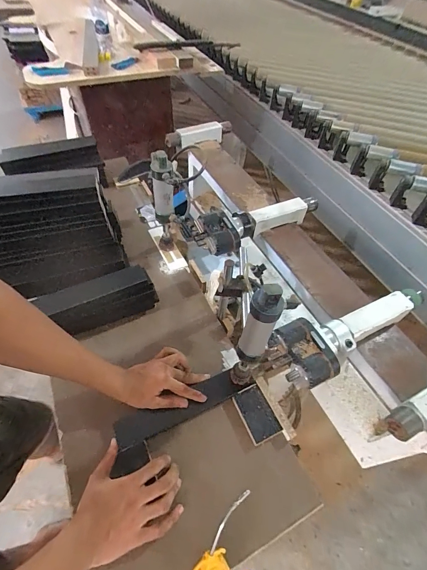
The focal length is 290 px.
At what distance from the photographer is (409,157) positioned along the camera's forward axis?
118.5 cm

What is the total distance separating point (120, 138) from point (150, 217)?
99.1 centimetres

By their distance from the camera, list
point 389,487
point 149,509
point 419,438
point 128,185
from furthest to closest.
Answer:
1. point 389,487
2. point 128,185
3. point 419,438
4. point 149,509

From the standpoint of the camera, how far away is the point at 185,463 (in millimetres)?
531

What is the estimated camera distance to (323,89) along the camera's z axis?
151.6 cm

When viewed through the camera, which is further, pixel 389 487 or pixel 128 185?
pixel 389 487

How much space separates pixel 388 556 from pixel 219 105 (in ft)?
8.259

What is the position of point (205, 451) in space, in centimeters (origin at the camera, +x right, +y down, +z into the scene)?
(-1.5, 30.7, 54.4)

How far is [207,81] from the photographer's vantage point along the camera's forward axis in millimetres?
1996

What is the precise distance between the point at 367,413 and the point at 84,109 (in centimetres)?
191.6

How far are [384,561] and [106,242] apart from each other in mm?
1465

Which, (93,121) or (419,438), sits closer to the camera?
(419,438)

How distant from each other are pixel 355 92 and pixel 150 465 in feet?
6.197

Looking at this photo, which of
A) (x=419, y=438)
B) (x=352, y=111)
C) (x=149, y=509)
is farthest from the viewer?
(x=352, y=111)

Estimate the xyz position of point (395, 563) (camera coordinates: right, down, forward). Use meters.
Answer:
(0.663, 1.011, 1.071)

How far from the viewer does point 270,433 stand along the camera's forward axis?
0.556m

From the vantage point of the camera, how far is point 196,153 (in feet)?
4.139

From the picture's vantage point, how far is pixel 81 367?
481 mm

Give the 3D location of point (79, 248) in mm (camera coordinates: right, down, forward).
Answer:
(-324, -88, 708)

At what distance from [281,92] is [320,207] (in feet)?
2.385

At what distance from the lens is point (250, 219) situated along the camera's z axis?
921mm

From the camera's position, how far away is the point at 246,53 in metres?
1.941

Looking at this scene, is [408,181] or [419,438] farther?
[408,181]
